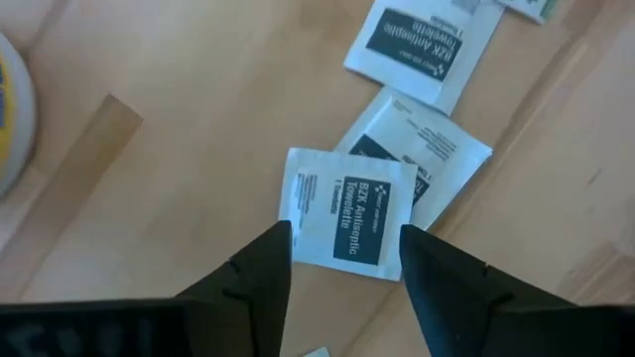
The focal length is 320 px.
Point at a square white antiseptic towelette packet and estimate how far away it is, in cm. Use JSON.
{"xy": [347, 191], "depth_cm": 14.3}
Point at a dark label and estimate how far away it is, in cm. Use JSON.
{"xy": [407, 39], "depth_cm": 14.2}
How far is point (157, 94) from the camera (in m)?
0.153
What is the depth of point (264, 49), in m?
0.148
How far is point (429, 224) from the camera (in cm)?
14.2
